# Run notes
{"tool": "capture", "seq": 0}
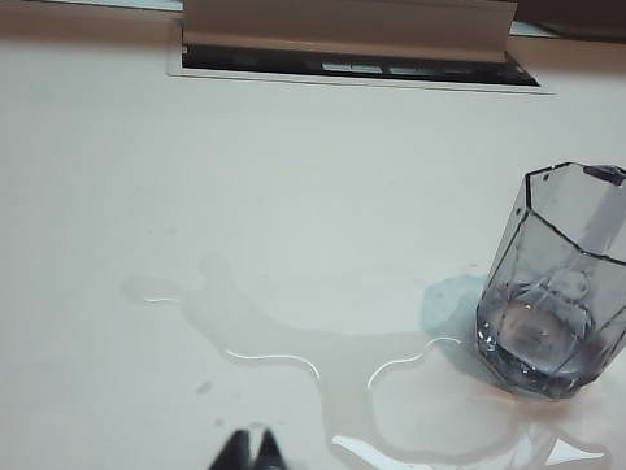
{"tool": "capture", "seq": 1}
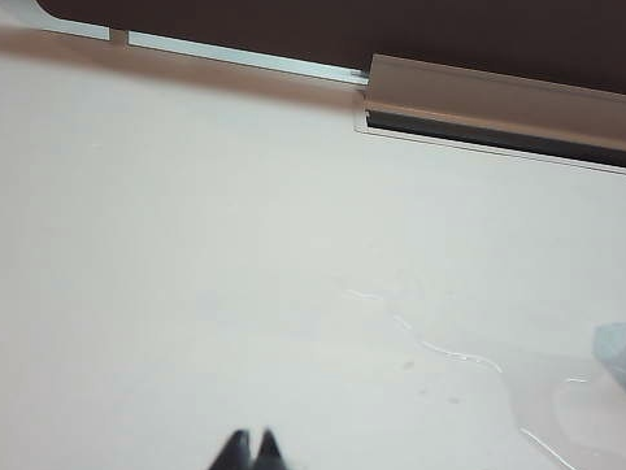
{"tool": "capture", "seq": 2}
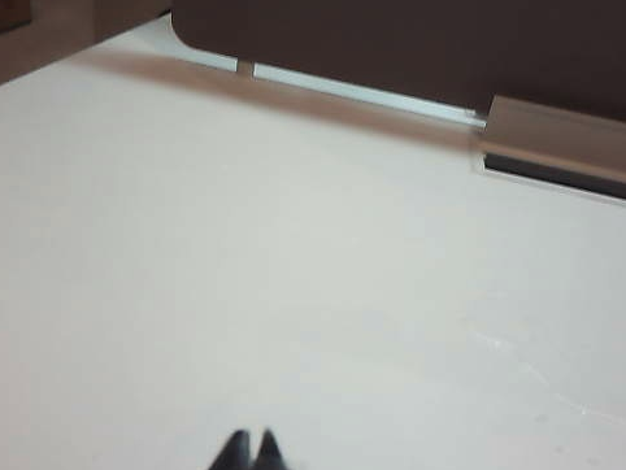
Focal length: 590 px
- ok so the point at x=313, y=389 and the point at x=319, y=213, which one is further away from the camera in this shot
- The point at x=319, y=213
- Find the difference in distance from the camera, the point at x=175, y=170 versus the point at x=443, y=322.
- Around 122 millimeters
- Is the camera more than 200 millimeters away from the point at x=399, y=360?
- Yes
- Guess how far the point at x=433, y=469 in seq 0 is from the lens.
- Around 278 millimeters
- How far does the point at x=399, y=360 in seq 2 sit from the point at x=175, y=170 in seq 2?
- Around 272 millimeters
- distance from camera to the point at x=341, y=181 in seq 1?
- Around 533 millimeters
